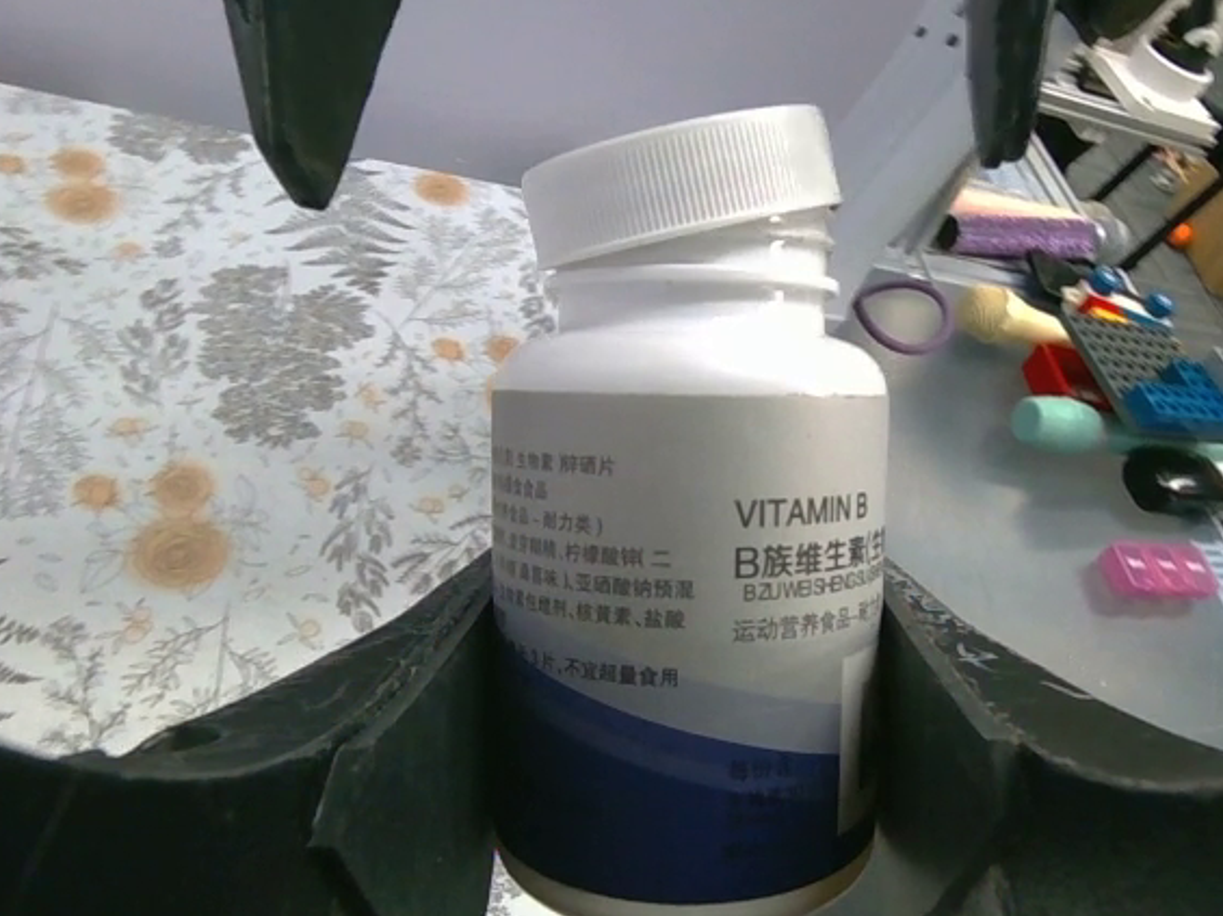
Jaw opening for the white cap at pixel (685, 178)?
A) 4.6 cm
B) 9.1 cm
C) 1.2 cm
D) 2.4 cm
C
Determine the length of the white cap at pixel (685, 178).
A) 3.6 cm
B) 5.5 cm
A
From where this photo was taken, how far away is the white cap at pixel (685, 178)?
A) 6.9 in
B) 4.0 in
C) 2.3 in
B
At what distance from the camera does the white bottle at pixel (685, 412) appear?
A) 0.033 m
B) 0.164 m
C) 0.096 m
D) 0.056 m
C
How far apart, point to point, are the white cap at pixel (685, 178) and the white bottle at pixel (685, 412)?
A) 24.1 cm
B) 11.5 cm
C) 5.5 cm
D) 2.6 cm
D
